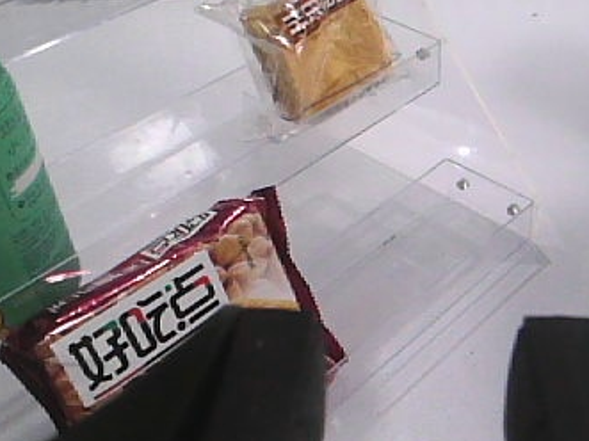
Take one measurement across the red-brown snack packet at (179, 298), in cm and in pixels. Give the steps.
Actual size ≈ 13.7 cm
Edges: (12, 373), (287, 250)
Size in pixels = sqrt((287 - 12)^2 + (373 - 250)^2) = 301 px
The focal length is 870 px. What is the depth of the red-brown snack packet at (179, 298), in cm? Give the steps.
Distance = focal length * actual size / size in pixels = 870 * 13.7 / 301 = 39.6 cm
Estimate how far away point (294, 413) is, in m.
0.091
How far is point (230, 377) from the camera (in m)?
0.099
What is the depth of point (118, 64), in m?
0.807
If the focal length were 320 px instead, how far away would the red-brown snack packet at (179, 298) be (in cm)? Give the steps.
Distance = focal length * actual size / size in pixels = 320 * 13.7 / 301 = 14.6 cm
